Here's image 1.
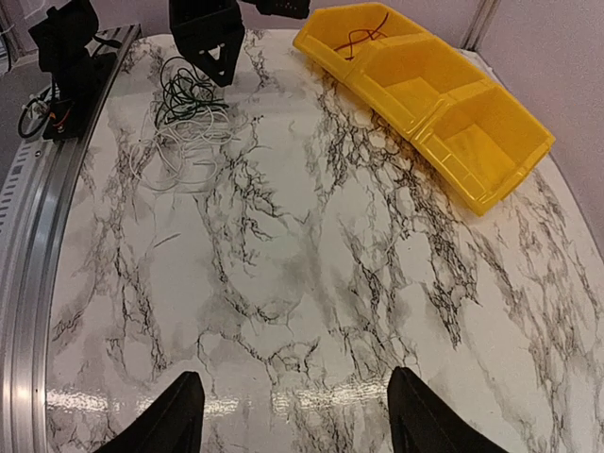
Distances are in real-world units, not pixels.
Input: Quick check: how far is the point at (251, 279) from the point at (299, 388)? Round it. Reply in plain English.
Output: Going straight from the point at (251, 279) to the point at (299, 388) covers 10 cm.
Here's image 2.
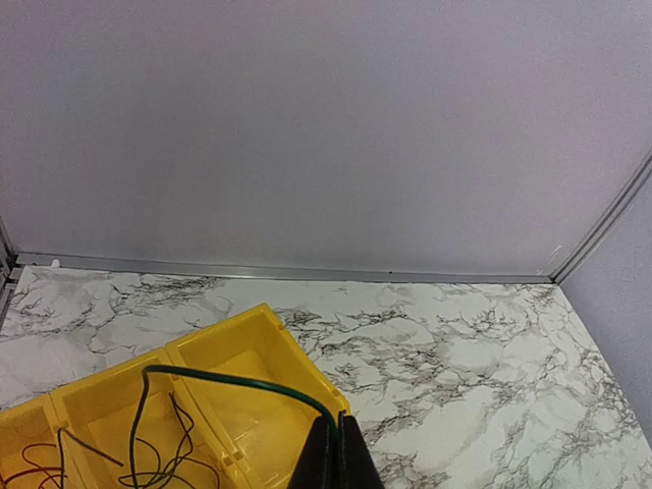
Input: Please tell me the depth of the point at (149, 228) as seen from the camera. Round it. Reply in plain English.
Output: From where the picture was taken, the point at (149, 228) is about 42 cm away.
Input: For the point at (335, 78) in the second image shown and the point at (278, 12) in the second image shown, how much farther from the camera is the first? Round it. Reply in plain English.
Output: The point at (335, 78) in the second image shown is farther from the camera than the point at (278, 12) in the second image shown by 7 cm.
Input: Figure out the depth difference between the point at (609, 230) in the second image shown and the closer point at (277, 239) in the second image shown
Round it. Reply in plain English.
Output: The offset in depth of the point at (609, 230) in the second image shown relative to the point at (277, 239) in the second image shown is 17 cm.
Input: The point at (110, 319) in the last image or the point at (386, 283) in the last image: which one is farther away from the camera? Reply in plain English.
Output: Of the point at (110, 319) in the last image and the point at (386, 283) in the last image, the more distant from the viewpoint is the point at (386, 283) in the last image.
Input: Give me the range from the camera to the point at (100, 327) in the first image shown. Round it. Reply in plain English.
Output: The camera is separated from the point at (100, 327) in the first image shown by 25 cm.
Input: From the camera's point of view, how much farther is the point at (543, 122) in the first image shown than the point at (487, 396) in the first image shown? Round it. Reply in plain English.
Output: Along the optical axis, the point at (543, 122) in the first image shown is offset behind the point at (487, 396) in the first image shown by 22 cm.
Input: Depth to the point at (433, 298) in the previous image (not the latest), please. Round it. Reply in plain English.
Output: From where the picture was taken, the point at (433, 298) in the previous image (not the latest) is about 29 cm away.
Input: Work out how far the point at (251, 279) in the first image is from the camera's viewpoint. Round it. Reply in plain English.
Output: Seen from the camera, the point at (251, 279) in the first image lies at a depth of 28 cm.
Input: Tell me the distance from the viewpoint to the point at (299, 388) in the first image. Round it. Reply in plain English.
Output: Relative to the camera, the point at (299, 388) in the first image sits at a depth of 24 cm.
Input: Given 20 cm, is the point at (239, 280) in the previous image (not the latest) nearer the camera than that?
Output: no
